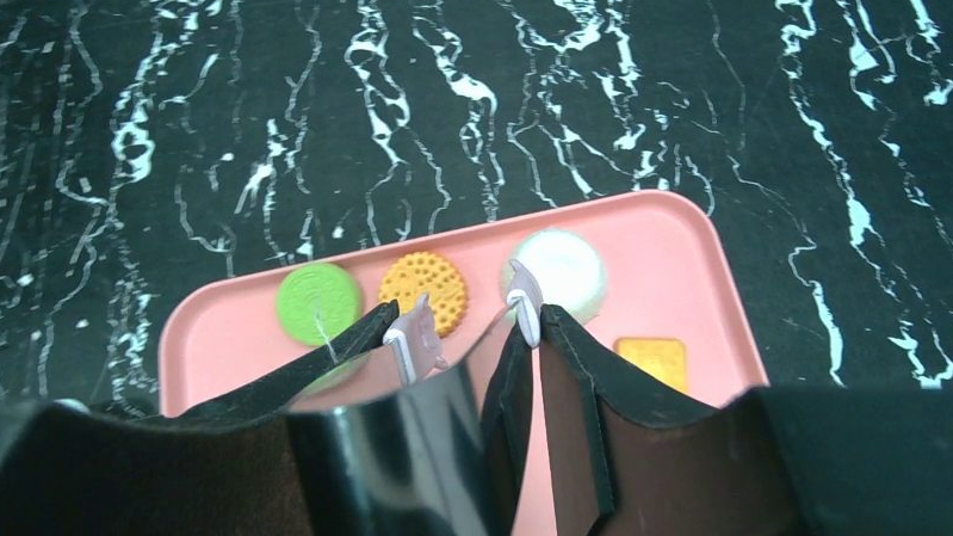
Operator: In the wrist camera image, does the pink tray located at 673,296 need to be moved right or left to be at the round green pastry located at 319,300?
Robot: left
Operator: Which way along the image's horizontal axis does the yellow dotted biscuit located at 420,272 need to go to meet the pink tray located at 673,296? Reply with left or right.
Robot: right
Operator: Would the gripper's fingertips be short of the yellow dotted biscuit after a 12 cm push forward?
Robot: no
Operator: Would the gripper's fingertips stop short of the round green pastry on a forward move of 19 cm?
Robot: no
